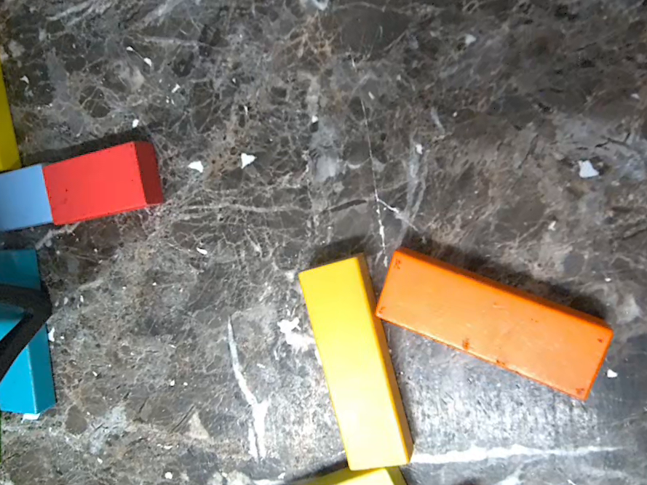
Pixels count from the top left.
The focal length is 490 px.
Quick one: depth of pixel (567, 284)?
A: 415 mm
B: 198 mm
B
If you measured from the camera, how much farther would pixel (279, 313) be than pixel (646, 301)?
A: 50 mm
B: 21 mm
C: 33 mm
A
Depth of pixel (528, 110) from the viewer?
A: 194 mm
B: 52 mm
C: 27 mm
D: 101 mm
A
